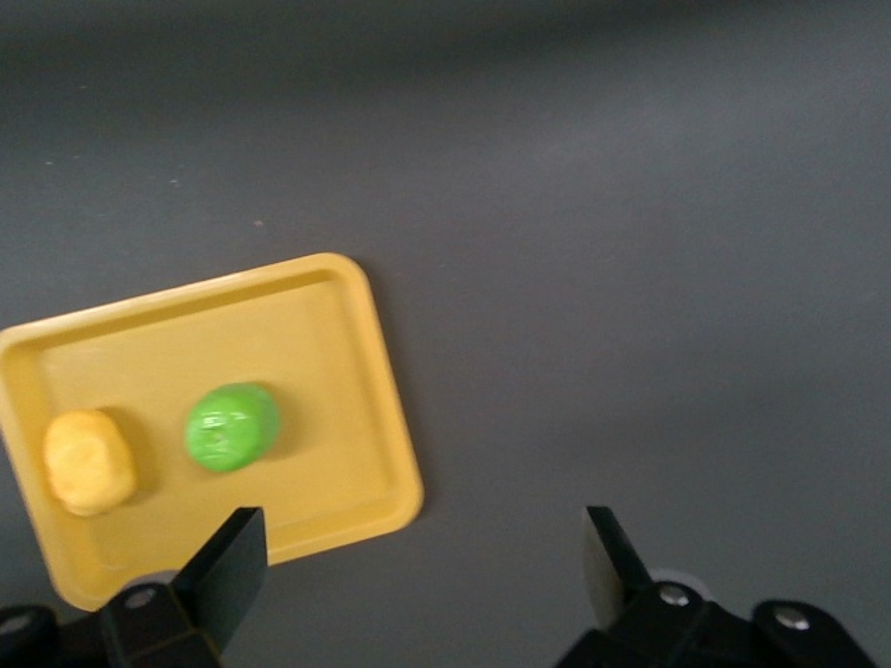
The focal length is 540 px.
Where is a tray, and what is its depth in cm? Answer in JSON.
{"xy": [293, 326], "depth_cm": 50.1}
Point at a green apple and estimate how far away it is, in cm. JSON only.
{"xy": [233, 425], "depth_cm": 44.0}
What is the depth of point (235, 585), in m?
0.131
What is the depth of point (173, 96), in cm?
47.1
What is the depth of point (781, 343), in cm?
55.8
